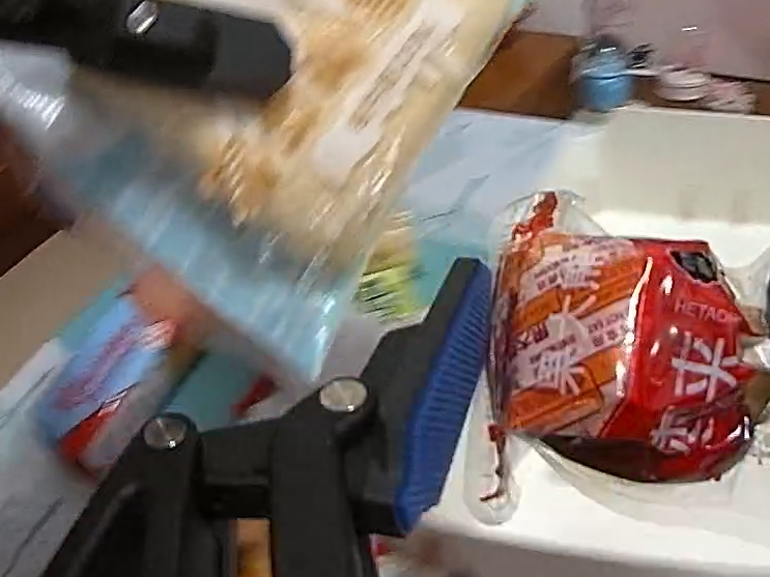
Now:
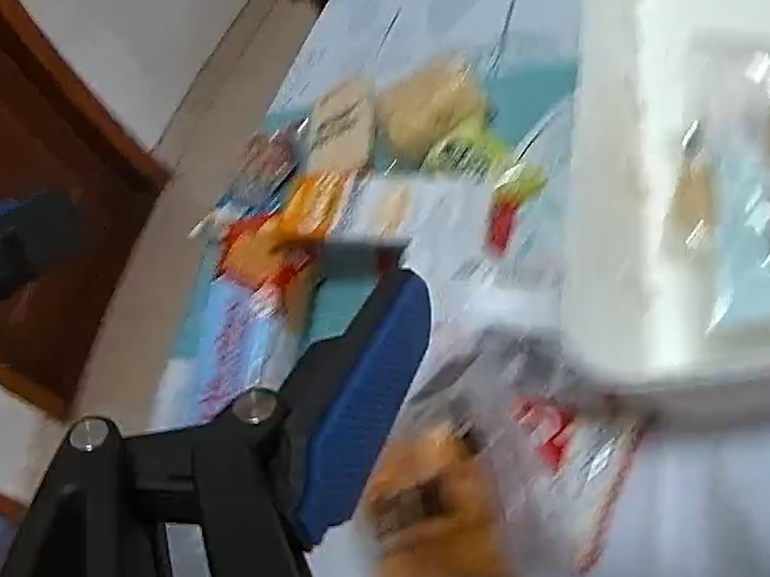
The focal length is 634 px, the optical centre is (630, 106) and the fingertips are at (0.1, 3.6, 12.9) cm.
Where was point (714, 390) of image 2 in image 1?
[537, 556]
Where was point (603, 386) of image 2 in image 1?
[427, 521]
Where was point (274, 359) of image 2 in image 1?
[145, 387]
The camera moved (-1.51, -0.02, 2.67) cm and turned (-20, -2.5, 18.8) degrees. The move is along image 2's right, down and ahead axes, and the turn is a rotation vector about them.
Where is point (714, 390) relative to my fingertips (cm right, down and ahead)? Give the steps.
Same point in image 1: (537, 556)
Lens distortion: too large to triangulate
Depth by eye ≈ 17.7 cm
Right of the camera ≈ 2.5 cm
Down from the camera ≈ 8.6 cm
Offset = (right, down, depth) - fingertips = (2.5, 8.6, 17.7) - (0.1, 3.6, 12.9) = (2.4, 5.0, 4.8) cm
Between the fingers? no
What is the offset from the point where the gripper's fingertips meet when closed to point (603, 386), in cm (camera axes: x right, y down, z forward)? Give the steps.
Same point in image 1: (427, 521)
Lens distortion: too large to triangulate
Depth by eye ≈ 17.7 cm
Right of the camera ≈ -0.8 cm
Down from the camera ≈ 8.4 cm
Offset = (right, down, depth) - fingertips = (-0.8, 8.4, 17.7) - (0.1, 3.6, 12.9) = (-0.9, 4.8, 4.8) cm
Between the fingers? no
